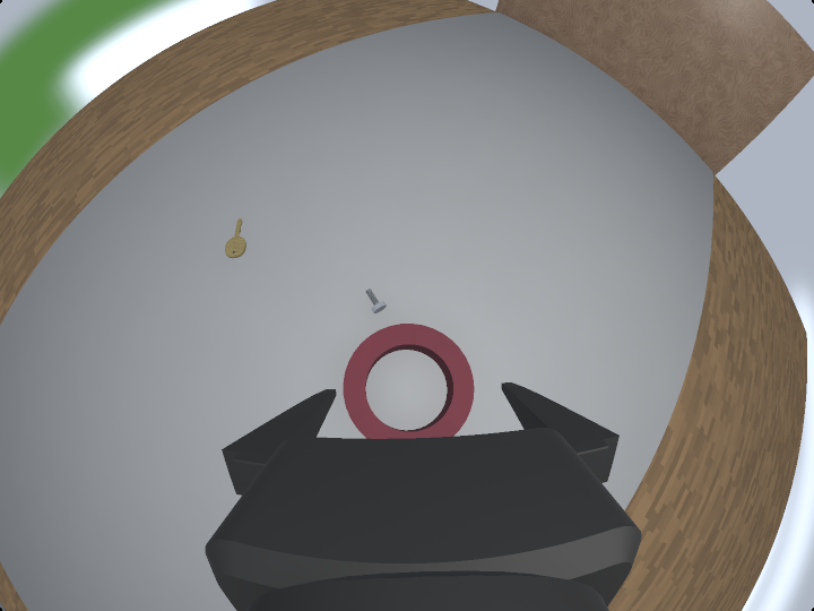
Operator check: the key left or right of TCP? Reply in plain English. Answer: I'd say left.
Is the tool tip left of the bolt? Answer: no
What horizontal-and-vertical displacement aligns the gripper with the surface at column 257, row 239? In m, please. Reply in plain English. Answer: Correction is 0.177 metres to the left and 0.104 metres up.
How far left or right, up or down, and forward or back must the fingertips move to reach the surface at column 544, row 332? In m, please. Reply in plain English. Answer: The surface at column 544, row 332 is 0.139 metres to the right, 0.003 metres up and 0.152 metres forward.
